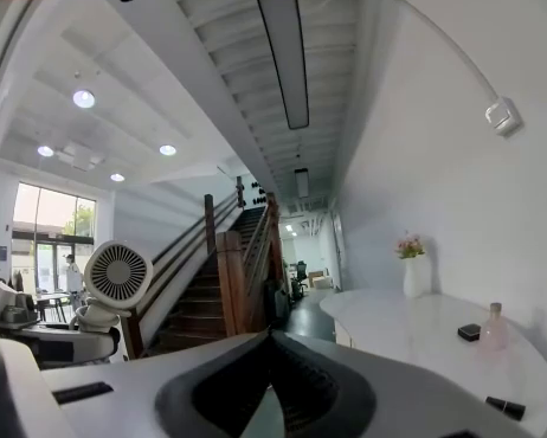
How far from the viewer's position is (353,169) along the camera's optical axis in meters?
2.006

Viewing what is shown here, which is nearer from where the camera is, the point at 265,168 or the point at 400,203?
the point at 400,203

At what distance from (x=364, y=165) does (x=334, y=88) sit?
81.8cm

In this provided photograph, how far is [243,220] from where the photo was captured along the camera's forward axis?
481.5 centimetres

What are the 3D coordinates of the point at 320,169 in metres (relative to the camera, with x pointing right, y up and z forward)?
(0.874, 0.935, 3.295)

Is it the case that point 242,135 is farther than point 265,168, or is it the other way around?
point 265,168

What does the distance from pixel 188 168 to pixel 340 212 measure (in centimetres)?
565.6

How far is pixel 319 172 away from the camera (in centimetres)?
339.6

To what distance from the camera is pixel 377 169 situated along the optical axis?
1352 millimetres

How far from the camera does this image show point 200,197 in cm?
368.1

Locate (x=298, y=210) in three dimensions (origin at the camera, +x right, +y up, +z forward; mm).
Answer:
(747, 266, 5233)

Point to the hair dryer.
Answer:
(115, 277)

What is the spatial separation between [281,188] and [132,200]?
2.938 metres

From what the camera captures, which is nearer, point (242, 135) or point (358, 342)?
point (358, 342)

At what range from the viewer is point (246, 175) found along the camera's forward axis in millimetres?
7116

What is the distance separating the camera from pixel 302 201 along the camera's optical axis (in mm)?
4779

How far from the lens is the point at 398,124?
908 mm

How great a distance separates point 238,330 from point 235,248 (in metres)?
0.626

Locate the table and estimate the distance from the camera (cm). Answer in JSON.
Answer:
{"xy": [416, 330], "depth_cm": 40.7}
